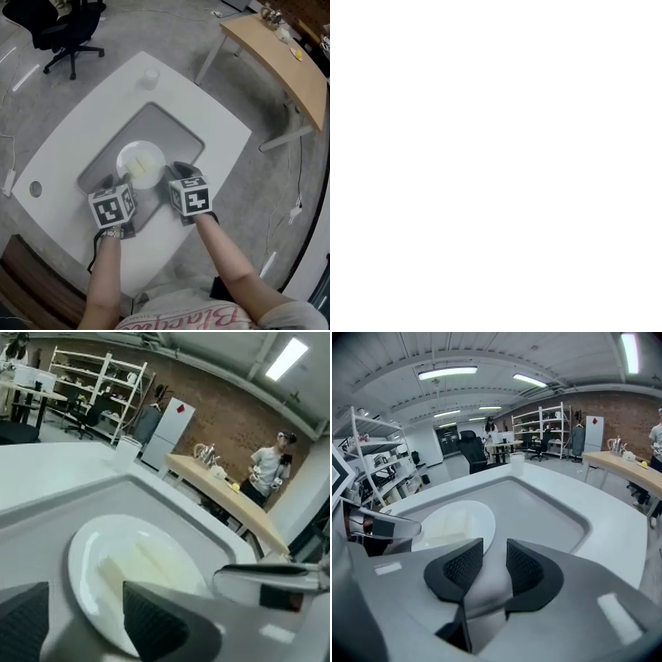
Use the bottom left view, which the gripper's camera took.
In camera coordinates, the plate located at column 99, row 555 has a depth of 13.7 centimetres.
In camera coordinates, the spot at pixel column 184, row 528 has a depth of 29.0 centimetres.
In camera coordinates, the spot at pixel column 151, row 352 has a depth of 336.9 centimetres.
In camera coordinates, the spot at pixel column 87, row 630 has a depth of 8.8 centimetres.
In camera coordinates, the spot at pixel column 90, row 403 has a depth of 339.7 centimetres.
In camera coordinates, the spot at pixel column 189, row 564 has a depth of 20.8 centimetres.
